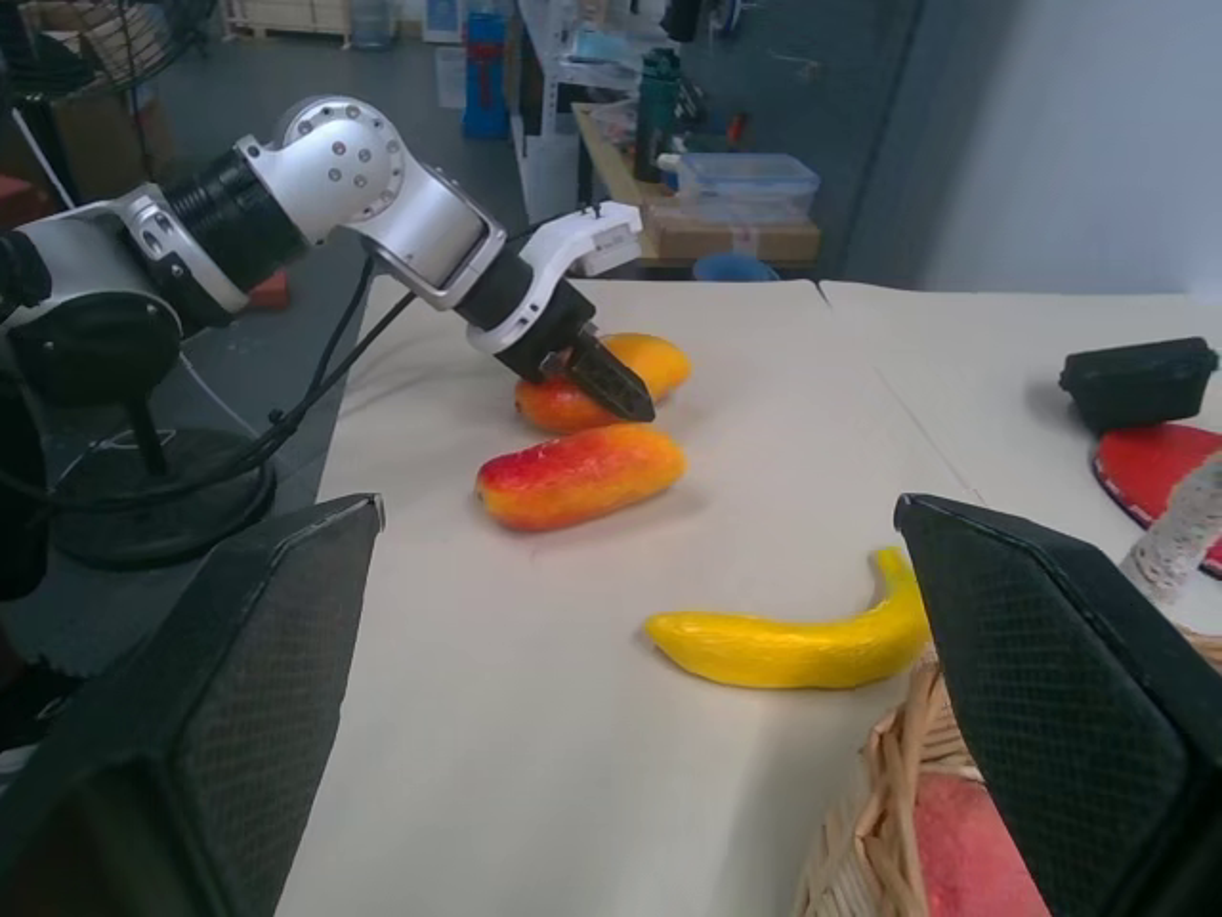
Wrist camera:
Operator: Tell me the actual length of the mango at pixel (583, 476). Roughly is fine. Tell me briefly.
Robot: Roughly 4 inches.
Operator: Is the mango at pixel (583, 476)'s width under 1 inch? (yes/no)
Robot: no
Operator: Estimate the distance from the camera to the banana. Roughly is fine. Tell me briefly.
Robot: 13 inches.
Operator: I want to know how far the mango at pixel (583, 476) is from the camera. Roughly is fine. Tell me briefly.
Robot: Maybe 15 inches.
